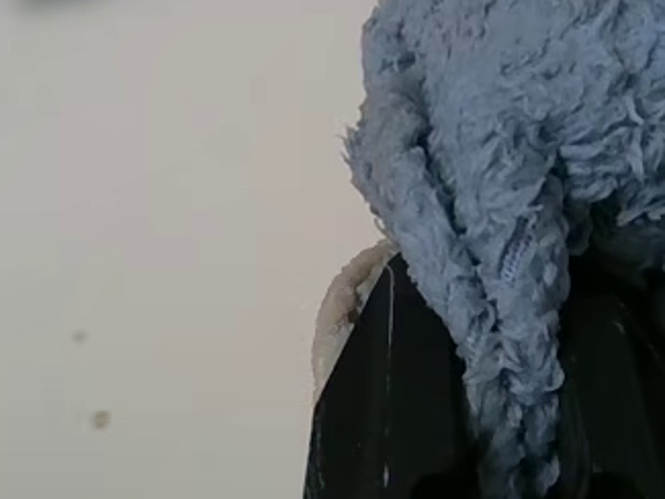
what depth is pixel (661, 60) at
3.2 in.
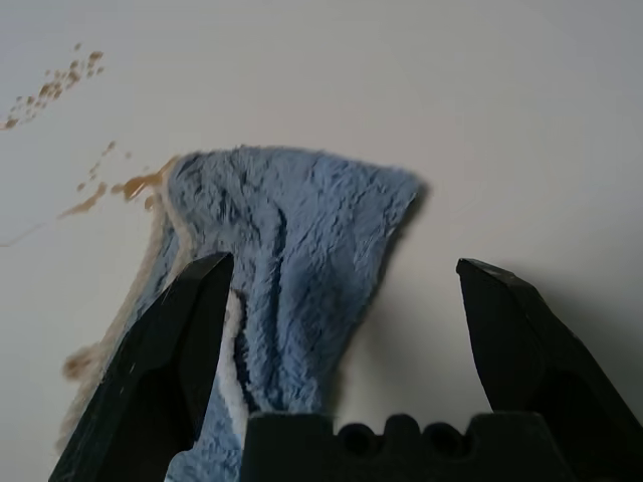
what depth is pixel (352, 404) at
5.7 in.
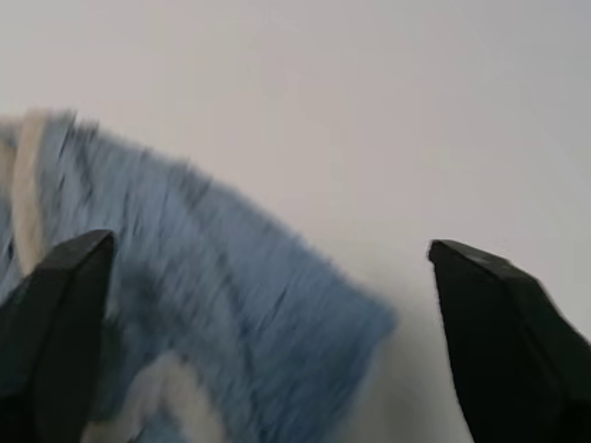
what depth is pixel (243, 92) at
8.0 in.
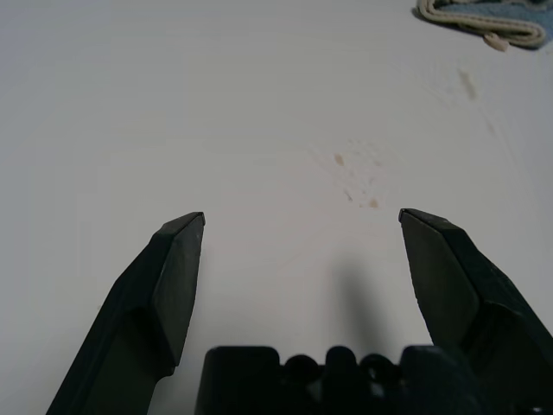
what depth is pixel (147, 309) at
2.9 in.
